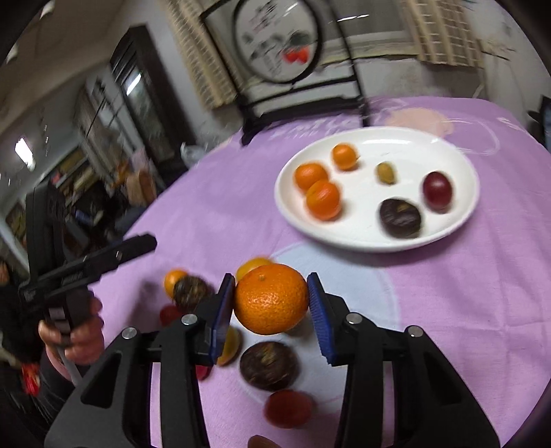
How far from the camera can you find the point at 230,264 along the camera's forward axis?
0.796ft

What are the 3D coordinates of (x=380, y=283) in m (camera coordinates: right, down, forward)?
(0.090, 0.048, 0.157)

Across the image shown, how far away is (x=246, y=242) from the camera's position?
261mm

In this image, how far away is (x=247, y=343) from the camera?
0.529ft

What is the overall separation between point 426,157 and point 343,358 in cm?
29.4

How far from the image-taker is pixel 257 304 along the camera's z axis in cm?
10.0

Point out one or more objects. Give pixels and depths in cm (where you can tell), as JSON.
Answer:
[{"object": "dark round fruit", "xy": [400, 217], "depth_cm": 16.1}, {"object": "red plum", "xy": [436, 190], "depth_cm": 15.8}, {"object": "small green fruit", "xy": [386, 173], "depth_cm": 22.1}, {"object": "mandarin", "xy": [271, 299], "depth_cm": 9.9}, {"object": "white plate", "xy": [458, 162]}]

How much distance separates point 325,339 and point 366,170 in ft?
0.846

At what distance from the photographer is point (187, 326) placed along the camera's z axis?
2.72 inches

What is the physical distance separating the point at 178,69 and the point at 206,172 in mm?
1335

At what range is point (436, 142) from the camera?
8.54 inches

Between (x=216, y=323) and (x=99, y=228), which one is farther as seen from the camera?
(x=99, y=228)

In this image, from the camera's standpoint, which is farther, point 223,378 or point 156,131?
point 156,131

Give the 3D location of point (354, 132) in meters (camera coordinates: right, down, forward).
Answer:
(0.136, -0.153, 0.310)

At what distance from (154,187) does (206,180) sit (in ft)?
5.240

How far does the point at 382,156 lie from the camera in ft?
0.916

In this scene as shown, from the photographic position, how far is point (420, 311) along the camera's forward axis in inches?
4.86

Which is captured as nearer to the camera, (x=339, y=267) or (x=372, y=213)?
(x=339, y=267)
